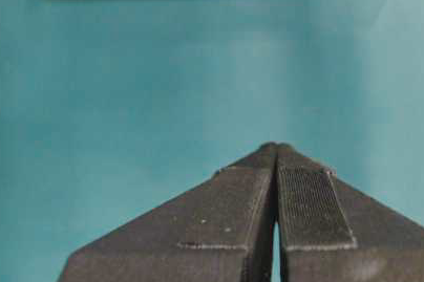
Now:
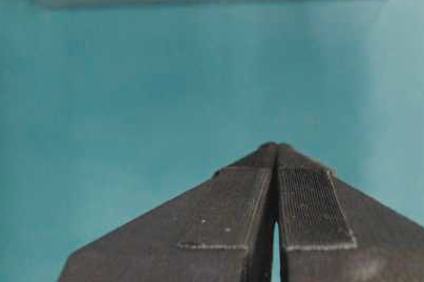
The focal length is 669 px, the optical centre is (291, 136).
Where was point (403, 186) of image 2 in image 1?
[406, 180]
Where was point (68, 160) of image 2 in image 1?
[68, 154]
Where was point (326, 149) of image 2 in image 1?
[329, 143]
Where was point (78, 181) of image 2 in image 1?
[78, 175]
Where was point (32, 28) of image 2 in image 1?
[32, 21]
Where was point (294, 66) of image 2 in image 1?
[296, 59]
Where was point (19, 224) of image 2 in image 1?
[19, 218]
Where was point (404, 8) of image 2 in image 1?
[407, 2]
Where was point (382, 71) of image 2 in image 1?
[385, 65]
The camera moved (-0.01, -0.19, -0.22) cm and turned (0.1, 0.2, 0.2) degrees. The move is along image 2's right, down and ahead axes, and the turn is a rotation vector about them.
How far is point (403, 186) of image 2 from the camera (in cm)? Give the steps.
Match in image 1: (406, 180)
Lens distortion: small
Corrected for the turn = (406, 180) rotated by (-0.1, -0.2, -0.2) degrees = (404, 181)
Shift in y = 181 - 186 = -5 px, too small to triangulate
Depth ≈ 27.1 cm
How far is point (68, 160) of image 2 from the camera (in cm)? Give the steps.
Match in image 1: (68, 154)
Lens distortion: small
Corrected for the turn = (68, 154) rotated by (-0.1, -0.2, -0.2) degrees = (65, 156)
Shift in y = 156 - 160 = -4 px, too small to triangulate
Depth ≈ 27.5 cm
